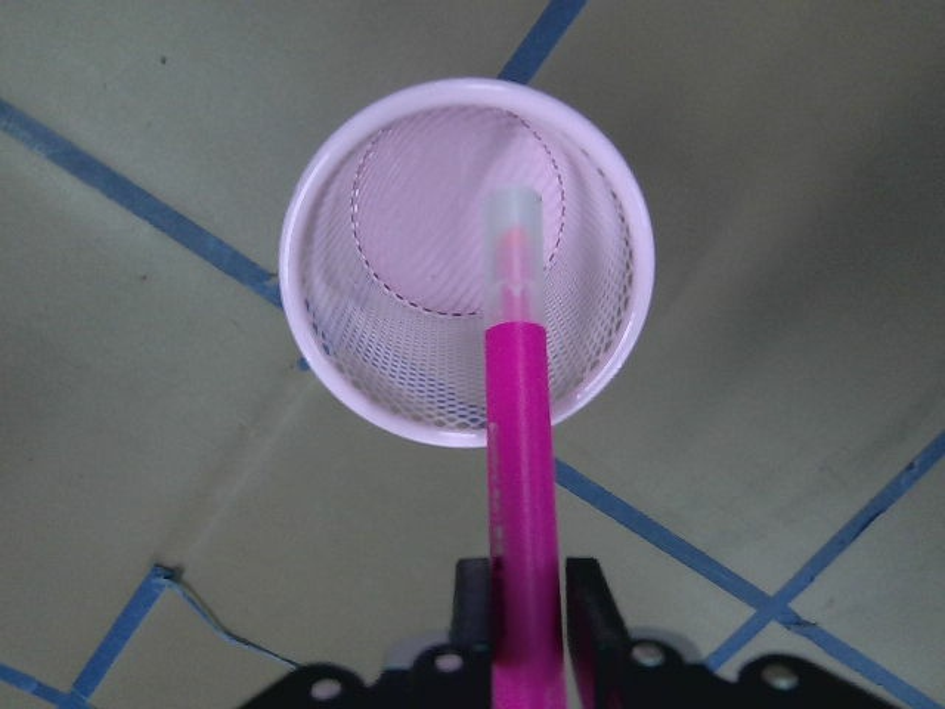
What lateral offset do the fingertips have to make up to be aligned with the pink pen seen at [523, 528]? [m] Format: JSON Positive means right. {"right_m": -0.001}
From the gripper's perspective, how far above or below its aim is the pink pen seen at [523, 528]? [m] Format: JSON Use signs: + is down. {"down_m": -0.020}
